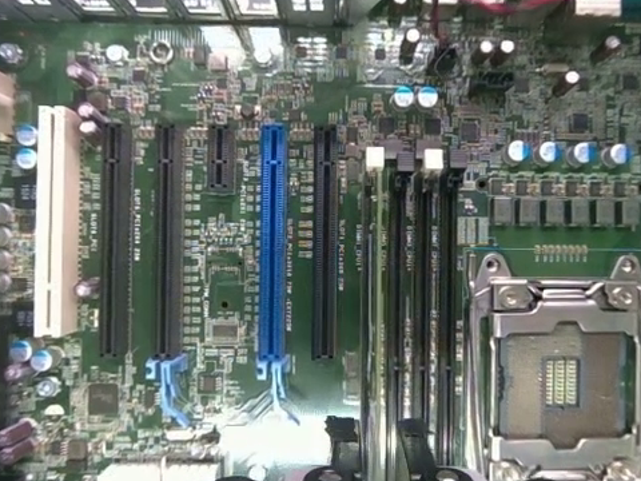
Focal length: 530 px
**does the camera sit more than 30cm from the motherboard at (233, 302)**
no

**How far off is the processor socket at (561, 376) from whoever took this picture (centimetres)? Roughly is fine.**
21cm

**In this picture, how far from the camera is the surface at (398, 354) (centimetres)? Roughly is fine.**
21cm

**Checking: how far is the surface at (569, 445) from my camera right now (centimetres)? Roughly is fine.**
20cm

**Guess how far the surface at (183, 158) is from the lens. Measure in centimetres. Roughly is fine.**
21cm

